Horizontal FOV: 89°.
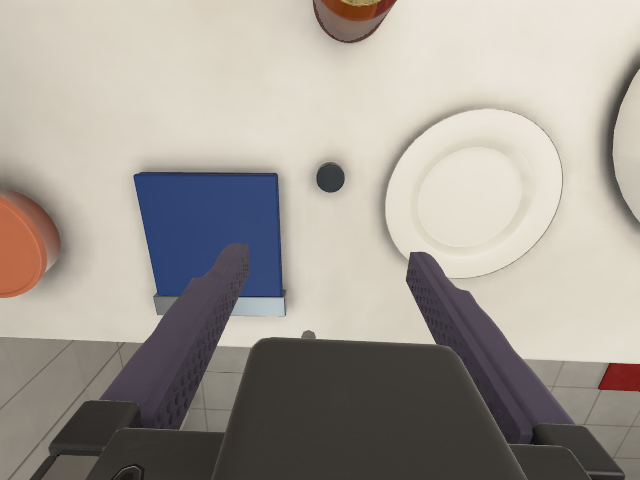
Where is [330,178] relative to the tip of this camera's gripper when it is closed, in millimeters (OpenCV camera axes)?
(7, -80, 196)

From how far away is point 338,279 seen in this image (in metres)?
0.432

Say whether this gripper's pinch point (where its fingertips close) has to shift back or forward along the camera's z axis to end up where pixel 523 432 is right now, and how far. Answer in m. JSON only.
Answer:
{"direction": "back", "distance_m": 0.095}

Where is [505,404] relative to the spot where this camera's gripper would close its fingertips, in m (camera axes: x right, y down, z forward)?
(0.041, 0.028, -0.089)

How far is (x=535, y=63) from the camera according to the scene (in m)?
0.336

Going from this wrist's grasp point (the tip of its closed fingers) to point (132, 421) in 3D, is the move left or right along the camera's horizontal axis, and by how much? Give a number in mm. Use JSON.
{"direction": "left", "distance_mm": 44}

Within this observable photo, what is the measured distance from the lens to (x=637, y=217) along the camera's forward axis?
38.0cm

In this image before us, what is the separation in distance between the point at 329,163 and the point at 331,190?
0.098 feet

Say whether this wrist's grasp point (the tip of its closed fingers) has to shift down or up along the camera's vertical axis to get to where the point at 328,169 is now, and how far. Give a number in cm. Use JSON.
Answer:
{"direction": "up", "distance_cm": 8.9}

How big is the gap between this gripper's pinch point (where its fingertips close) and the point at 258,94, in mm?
256

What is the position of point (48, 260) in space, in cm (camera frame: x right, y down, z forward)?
(-32.7, 2.5, 39.5)

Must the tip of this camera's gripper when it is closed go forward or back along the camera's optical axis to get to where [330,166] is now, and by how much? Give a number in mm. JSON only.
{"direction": "forward", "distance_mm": 191}

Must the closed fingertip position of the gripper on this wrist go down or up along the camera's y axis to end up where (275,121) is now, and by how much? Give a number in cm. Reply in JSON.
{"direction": "up", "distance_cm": 14.1}

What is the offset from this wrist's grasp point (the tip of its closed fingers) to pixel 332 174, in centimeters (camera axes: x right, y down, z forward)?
(0.9, -8.4, 19.4)

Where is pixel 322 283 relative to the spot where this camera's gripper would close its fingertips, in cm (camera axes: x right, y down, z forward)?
(-0.1, 4.6, 26.6)

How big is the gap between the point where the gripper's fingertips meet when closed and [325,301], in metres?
0.286

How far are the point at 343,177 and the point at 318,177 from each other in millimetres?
28

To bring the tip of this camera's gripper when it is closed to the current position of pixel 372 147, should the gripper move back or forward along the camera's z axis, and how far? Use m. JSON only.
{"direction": "forward", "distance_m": 0.201}

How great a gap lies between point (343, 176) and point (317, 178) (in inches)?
1.14

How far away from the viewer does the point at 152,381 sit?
8.0cm
